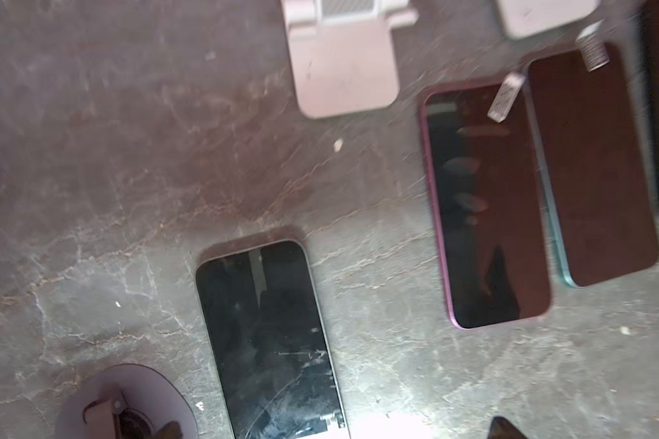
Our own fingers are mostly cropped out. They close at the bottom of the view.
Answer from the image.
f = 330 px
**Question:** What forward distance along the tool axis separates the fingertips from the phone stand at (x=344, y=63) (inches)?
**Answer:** 6.9 inches more.

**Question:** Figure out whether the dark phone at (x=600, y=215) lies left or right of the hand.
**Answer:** Pretty sure it's right.

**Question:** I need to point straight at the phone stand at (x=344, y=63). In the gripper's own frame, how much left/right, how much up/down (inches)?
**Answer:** The gripper should go 0.2 inches to the right and 3.7 inches up.

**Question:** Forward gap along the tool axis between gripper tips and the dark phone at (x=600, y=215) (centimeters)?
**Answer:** 14.3 centimeters in the pointing direction.

